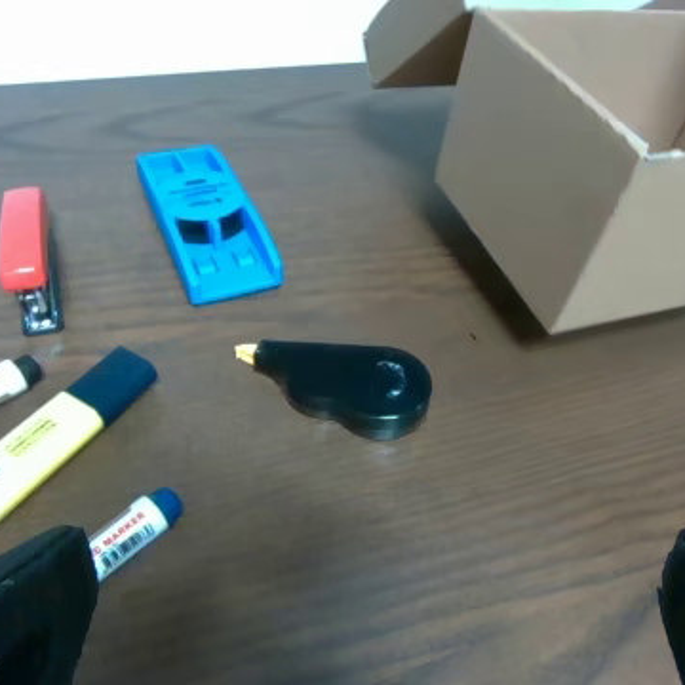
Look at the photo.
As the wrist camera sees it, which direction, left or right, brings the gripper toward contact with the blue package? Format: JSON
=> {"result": "left"}
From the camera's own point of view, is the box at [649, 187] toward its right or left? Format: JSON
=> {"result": "right"}
